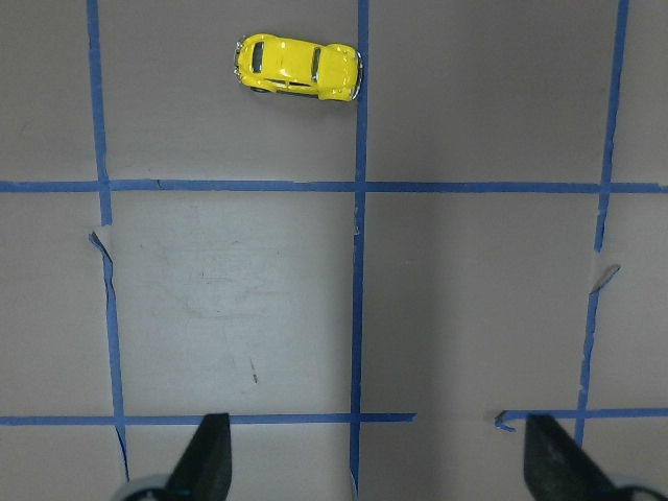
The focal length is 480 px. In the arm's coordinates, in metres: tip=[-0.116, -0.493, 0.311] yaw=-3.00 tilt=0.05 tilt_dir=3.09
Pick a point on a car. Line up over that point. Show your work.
Car: at (272, 63)
Going straight down, the gripper lands at: (335, 270)
Offset right in the image ≈ -0.051 m
Offset up in the image ≈ 0.188 m
Image right, in the arm's axes = (cos(yaw), sin(yaw)) = (cos(-3.00), sin(-3.00)) = (-0.990, -0.141)
Image up, in the arm's axes = (-sin(yaw), cos(yaw)) = (0.141, -0.990)
Move = offset right × image right + offset up × image up = -0.051 × (-0.990, -0.141) + 0.188 × (0.141, -0.990) = (0.077, -0.179) m
Goal = tip + move = (-0.116, -0.493) + (0.077, -0.179) = (-0.039, -0.672) m
Distance to move = √(0.077² + (-0.179)²) = 0.195 m
Already lined up (within 0.02 m)? 0.195 ≥ 0.02, so no
